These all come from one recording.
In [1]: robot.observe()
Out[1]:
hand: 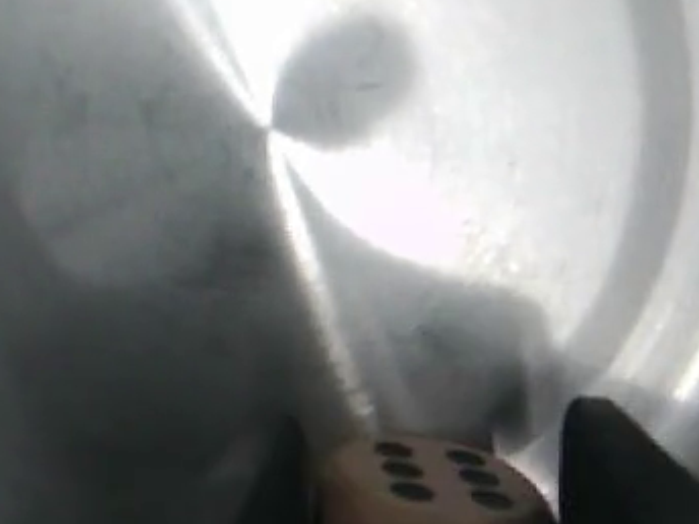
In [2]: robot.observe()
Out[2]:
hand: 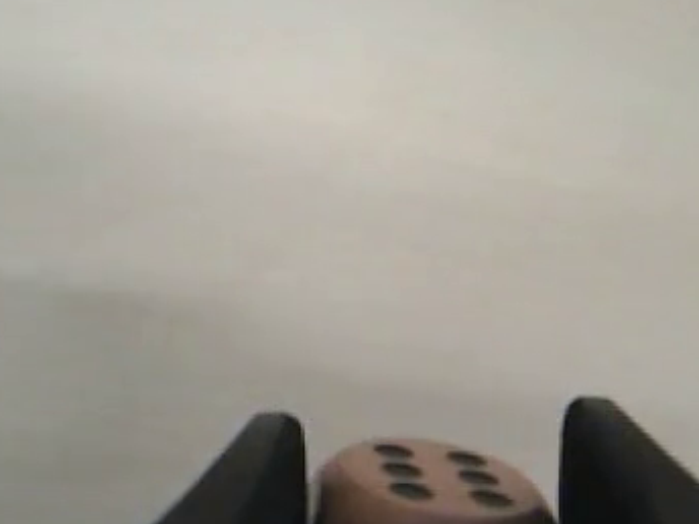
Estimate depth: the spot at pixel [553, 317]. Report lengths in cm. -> 23.6 cm.
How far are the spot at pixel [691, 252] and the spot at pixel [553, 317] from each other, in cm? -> 4.1 cm.
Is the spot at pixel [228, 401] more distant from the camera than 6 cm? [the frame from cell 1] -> Yes.
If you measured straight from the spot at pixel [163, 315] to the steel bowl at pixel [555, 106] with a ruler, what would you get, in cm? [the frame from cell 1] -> 5.6 cm.
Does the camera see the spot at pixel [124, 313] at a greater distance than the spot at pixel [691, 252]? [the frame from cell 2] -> No.
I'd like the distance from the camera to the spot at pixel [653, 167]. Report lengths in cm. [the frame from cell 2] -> 23.9 cm.
